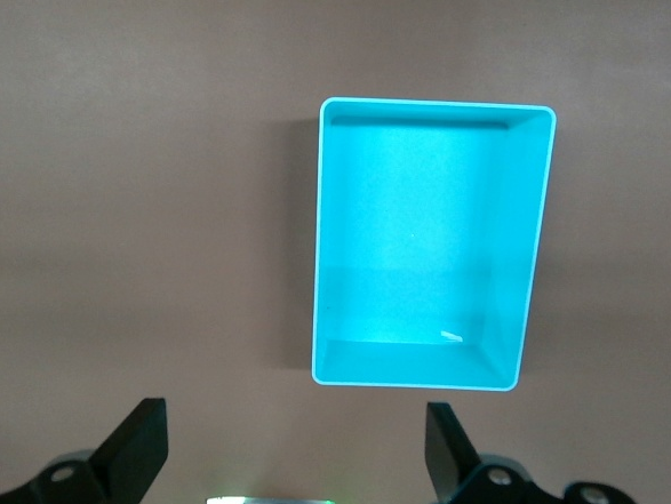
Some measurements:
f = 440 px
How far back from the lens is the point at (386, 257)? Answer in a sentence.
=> It's about 23.4 in away.
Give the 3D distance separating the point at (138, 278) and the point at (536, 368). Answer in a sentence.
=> That's roughly 22.5 in.
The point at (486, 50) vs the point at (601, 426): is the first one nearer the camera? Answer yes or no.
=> Yes
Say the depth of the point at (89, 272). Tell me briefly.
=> About 23.6 in.
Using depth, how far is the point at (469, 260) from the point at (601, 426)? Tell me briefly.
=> Roughly 13.0 in.
